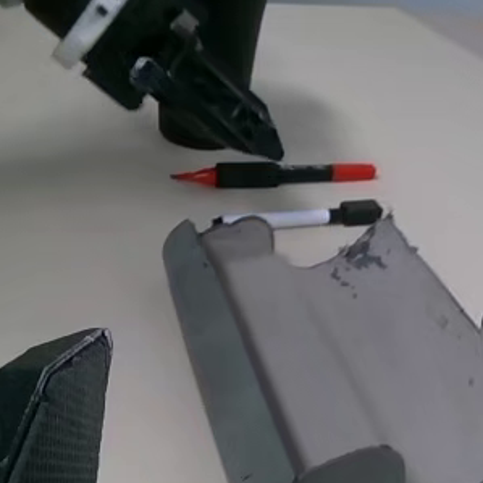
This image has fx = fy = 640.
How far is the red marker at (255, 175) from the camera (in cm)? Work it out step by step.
Actual size ≈ 13.8 cm
Opposite edges: (173, 175), (375, 175)
Size in pixels = 375 − 173 = 202 px
Distance from the camera = focal length × actual size ÷ size in pixels = 640 × 13.8 ÷ 202 = 43.7 cm
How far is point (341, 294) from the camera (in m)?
0.322
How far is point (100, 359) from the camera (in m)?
0.091
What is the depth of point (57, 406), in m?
0.073
